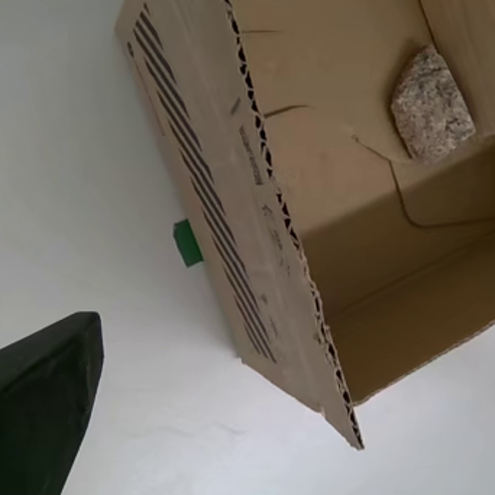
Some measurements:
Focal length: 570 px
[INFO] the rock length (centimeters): 5.8
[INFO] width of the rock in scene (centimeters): 4.1
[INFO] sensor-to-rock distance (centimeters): 34.0
